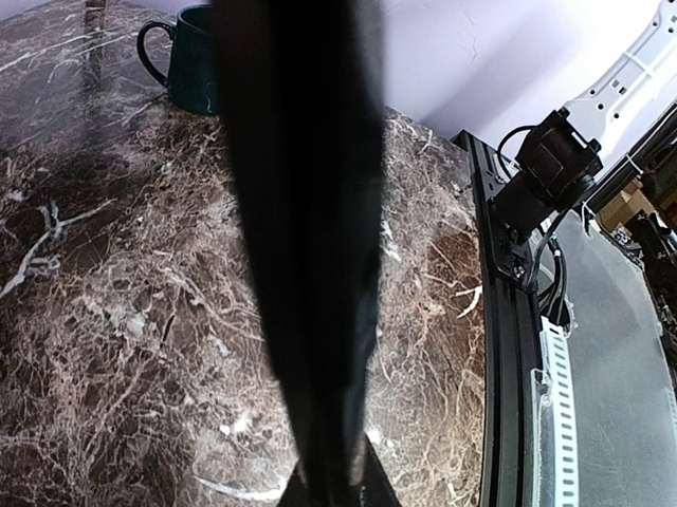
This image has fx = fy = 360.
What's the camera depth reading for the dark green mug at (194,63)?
Around 266 millimeters.
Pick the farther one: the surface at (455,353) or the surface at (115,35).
The surface at (115,35).
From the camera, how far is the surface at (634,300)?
Around 496 millimeters.
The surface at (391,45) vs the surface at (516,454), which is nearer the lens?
The surface at (516,454).
